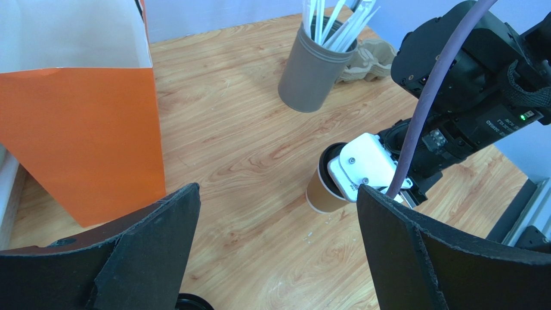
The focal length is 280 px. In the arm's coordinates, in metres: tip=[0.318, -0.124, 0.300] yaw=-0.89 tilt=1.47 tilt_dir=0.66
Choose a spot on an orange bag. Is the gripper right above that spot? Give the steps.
Orange bag: at (81, 130)
Spot straight below the gripper: (228, 286)
Gap right in the picture ≈ -0.146 m
Gap up in the picture ≈ 0.074 m
Picture right, in the arm's axes = (cos(yaw), sin(yaw)) = (cos(-0.89), sin(-0.89)) = (0.629, -0.777)
Picture up, in the arm's axes = (-sin(yaw), cos(yaw)) = (0.777, 0.629)
Move = gap right · picture right + gap up · picture up = -0.146 · (0.629, -0.777) + 0.074 · (0.777, 0.629) = (-0.034, 0.160) m
Goal = tip + move = (0.318, -0.124) + (-0.034, 0.160) = (0.284, 0.036) m
Distance to move = √((-0.034)² + 0.160²) = 0.164 m
Lined up (within 0.02 m)? 0.164 ≥ 0.02, so no
